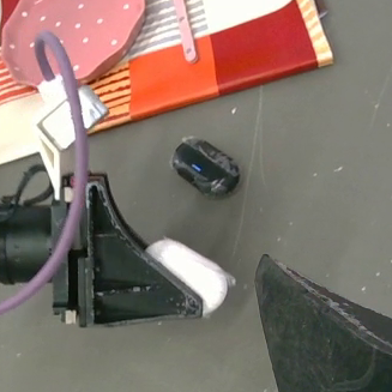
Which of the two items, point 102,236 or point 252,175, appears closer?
point 102,236

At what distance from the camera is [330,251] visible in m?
0.387

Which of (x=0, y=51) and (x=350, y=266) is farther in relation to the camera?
(x=0, y=51)

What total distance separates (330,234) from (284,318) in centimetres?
27.7

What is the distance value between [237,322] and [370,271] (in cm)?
10.7

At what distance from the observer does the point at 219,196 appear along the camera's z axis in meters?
0.431

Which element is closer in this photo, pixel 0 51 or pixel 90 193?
pixel 90 193

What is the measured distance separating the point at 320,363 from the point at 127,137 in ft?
1.322

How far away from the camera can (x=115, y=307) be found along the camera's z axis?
0.310 m

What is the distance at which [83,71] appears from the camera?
1.717 ft

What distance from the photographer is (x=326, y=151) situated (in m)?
0.422

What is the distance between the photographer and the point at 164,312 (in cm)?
32.2

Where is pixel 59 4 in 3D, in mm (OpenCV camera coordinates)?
(-174, -245, 582)

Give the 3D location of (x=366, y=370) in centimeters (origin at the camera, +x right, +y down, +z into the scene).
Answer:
(3.0, 3.1, 8.8)

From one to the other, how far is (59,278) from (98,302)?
0.031 meters

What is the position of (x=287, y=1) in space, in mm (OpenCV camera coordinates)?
(89, -192, 484)

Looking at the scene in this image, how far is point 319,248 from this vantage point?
39.0 centimetres

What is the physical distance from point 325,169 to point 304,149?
2.7cm

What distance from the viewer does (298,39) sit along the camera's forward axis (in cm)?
46.1

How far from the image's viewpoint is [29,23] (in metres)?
0.585

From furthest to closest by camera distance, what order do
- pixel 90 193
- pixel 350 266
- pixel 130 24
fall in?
pixel 130 24
pixel 350 266
pixel 90 193

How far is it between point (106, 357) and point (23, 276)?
0.132 meters

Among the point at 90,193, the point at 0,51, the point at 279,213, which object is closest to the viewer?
the point at 90,193
